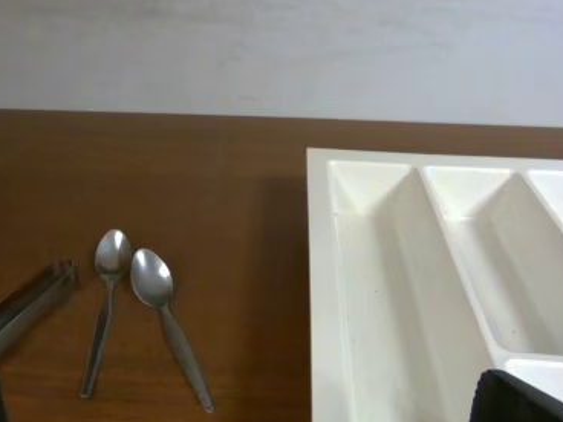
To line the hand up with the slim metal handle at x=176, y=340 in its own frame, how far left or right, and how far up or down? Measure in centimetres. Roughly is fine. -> 4 left; 14 down
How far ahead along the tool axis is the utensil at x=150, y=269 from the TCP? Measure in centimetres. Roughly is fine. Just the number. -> 23
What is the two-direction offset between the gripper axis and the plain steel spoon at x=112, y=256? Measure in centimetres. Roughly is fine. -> 10 left; 12 down
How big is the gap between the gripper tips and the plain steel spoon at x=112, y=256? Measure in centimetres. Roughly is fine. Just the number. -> 30
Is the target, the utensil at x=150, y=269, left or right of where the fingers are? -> left
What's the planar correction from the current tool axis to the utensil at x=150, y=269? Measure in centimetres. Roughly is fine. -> 6 left; 11 down
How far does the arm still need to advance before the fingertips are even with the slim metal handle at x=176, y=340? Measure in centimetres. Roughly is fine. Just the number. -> 19
